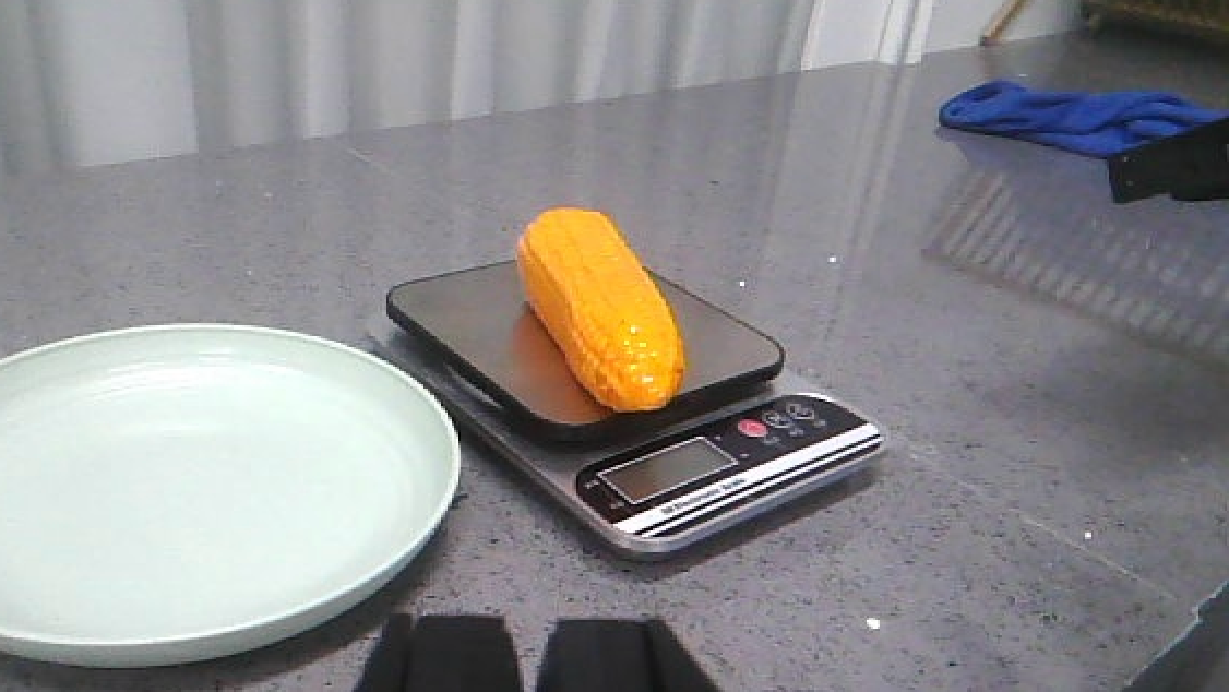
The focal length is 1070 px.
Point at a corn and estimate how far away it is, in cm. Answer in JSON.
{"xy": [597, 306], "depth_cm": 41.6}
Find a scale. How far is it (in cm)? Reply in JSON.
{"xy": [706, 468], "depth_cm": 41.1}
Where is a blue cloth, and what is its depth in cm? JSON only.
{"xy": [1077, 116], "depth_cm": 94.8}
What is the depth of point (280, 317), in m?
0.536
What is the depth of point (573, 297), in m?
0.425
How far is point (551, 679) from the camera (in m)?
0.104
